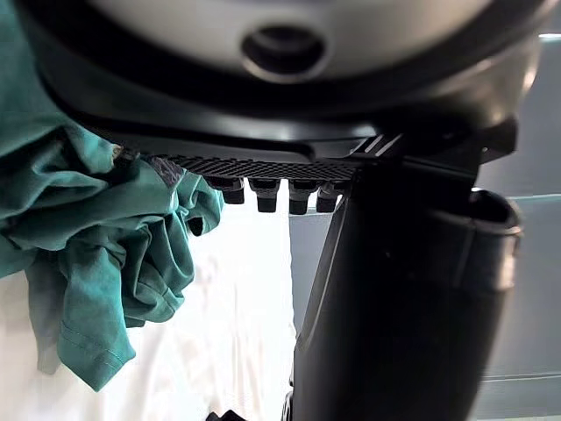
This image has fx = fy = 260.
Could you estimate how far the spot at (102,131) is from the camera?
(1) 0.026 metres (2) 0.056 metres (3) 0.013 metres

2

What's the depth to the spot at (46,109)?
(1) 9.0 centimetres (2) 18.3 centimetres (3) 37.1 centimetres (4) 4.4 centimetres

1

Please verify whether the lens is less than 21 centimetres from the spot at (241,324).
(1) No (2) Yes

1

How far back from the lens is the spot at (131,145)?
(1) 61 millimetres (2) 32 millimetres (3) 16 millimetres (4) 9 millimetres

1

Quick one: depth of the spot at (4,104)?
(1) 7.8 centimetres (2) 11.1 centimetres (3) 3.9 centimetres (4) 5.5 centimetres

1

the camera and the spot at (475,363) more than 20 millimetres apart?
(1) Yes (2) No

1

